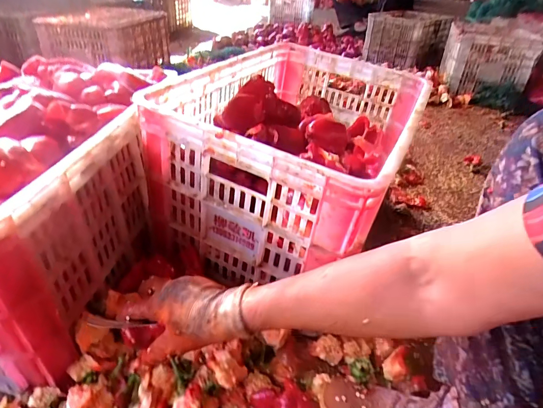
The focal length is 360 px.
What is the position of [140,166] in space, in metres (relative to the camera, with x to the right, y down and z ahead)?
(-0.220, -0.063, 0.603)

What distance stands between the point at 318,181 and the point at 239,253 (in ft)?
0.626

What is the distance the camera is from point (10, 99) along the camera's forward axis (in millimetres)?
511

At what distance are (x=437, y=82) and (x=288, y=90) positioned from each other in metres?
1.728

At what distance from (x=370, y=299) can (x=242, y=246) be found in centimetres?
25.7

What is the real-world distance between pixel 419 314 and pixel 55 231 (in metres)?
0.406

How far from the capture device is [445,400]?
15.82 inches

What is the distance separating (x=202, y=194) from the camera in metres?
0.511

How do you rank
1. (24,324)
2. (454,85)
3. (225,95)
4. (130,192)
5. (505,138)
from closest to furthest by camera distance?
1. (24,324)
2. (130,192)
3. (225,95)
4. (505,138)
5. (454,85)

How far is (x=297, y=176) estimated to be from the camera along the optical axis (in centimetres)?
42.0

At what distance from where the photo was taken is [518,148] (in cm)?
35.6

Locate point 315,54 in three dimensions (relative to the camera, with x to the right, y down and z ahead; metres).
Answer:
(0.110, -0.374, 0.897)

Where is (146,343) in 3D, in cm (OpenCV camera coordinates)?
(-17.0, 19.0, 48.8)

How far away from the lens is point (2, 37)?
1.562 meters

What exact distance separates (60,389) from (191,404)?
18.8 centimetres

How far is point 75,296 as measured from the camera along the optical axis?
482 mm

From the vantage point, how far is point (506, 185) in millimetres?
365

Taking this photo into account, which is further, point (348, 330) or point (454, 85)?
point (454, 85)

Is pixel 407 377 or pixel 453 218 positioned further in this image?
pixel 453 218

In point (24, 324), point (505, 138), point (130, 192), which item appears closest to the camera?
point (24, 324)

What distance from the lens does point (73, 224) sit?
456 mm

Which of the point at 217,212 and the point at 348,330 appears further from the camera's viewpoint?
the point at 217,212

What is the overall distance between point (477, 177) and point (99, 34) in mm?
1516
